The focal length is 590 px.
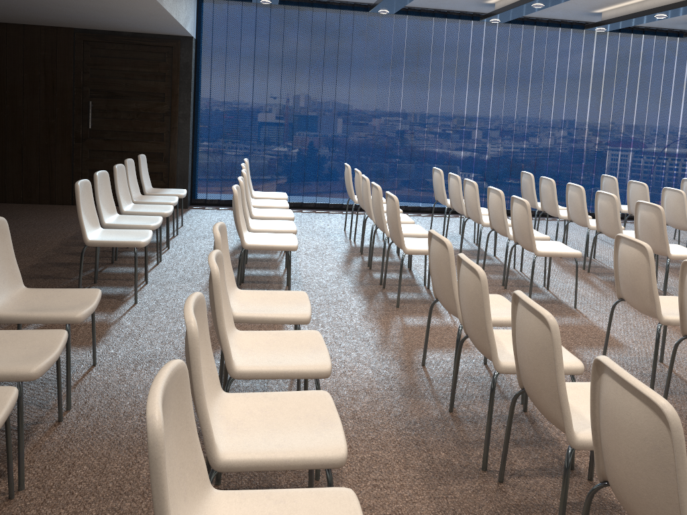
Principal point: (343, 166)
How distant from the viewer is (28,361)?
2395 millimetres

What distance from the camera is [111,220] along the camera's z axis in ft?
17.1

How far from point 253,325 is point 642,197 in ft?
17.1

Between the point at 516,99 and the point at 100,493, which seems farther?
the point at 516,99

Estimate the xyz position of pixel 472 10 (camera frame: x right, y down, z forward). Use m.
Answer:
(1.94, -2.35, 8.83)

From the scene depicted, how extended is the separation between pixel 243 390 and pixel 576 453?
1.71 m

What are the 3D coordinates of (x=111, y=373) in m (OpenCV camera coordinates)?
(-1.31, 1.17, 3.33)

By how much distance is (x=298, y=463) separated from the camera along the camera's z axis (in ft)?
6.04

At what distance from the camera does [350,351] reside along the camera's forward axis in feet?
12.6

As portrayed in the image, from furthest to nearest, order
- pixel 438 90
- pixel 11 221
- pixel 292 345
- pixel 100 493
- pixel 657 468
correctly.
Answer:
pixel 438 90
pixel 11 221
pixel 292 345
pixel 100 493
pixel 657 468

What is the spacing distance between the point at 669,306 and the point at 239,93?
641 centimetres

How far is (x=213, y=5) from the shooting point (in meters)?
8.50

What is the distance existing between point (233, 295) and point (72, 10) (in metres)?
4.51

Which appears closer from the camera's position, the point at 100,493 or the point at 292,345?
the point at 100,493

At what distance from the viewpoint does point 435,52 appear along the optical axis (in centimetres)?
899

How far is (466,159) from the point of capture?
30.3ft

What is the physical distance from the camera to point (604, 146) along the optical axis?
9.55 m

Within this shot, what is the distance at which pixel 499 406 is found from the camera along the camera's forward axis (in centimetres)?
321

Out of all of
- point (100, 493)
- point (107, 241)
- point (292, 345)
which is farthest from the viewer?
point (107, 241)

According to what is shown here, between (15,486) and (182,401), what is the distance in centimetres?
134

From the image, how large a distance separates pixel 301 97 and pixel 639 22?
471cm

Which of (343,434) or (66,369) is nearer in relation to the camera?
(343,434)

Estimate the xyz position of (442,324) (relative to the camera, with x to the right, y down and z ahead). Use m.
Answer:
(0.74, 1.18, 4.42)
